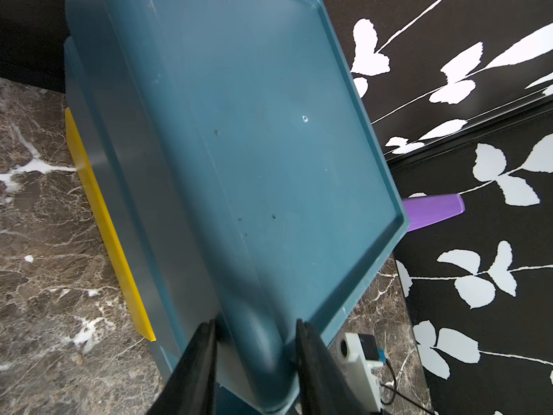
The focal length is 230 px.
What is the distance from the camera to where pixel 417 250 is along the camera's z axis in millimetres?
730

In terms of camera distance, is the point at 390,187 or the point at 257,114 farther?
the point at 390,187

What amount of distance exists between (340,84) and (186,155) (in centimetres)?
16.6

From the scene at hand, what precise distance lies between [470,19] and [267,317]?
41.3 centimetres

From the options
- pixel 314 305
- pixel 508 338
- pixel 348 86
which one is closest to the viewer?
pixel 314 305

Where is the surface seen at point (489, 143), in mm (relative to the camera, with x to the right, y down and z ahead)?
(530, -151, 616)

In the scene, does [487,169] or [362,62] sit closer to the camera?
[362,62]

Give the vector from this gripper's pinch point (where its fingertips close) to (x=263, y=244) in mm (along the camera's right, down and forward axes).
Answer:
(0, -33, 8)

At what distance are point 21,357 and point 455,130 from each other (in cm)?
85.7

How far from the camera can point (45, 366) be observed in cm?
19.3

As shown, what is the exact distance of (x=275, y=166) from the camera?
12.2 centimetres

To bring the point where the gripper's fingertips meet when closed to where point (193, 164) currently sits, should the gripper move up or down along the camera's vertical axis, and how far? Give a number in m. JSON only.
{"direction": "up", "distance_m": 0.063}

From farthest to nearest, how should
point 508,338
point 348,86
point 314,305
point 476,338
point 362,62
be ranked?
point 476,338
point 508,338
point 362,62
point 348,86
point 314,305

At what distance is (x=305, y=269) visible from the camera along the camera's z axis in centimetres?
11.8

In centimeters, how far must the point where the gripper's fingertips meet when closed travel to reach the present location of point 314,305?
3.1

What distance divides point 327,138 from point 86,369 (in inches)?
11.36

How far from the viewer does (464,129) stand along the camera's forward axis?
2.055ft

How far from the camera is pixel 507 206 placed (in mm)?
596

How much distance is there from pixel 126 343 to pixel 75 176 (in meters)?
0.175

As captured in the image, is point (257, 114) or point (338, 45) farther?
point (338, 45)

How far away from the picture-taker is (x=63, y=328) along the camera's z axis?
0.674 ft

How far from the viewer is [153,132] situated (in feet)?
0.284

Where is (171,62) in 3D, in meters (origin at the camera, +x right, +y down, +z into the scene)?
(-0.043, -0.056, 0.091)

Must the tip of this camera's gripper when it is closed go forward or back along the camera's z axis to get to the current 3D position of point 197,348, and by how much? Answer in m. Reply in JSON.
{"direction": "back", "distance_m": 0.021}

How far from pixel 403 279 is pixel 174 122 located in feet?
2.721

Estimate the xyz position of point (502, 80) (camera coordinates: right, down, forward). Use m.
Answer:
(0.407, -0.216, 0.444)

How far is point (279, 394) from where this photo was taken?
0.086 meters
